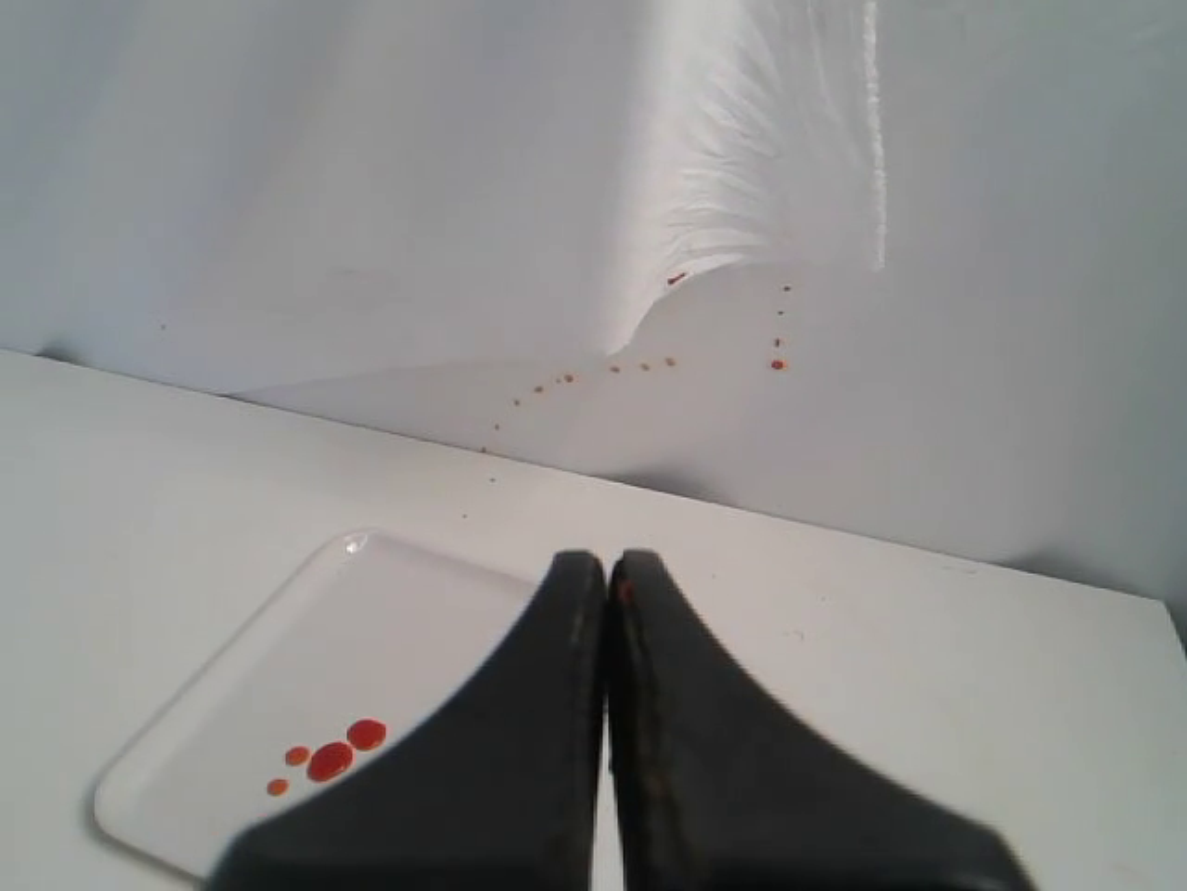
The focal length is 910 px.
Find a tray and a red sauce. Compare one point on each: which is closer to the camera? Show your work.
Tray: at (373, 615), depth ≈ 62.9 cm
Red sauce: at (331, 758), depth ≈ 52.9 cm
Depths: 52.9 < 62.9
Closer to the camera: red sauce
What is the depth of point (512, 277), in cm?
66.7
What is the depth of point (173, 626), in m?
0.61
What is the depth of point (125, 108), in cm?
69.8
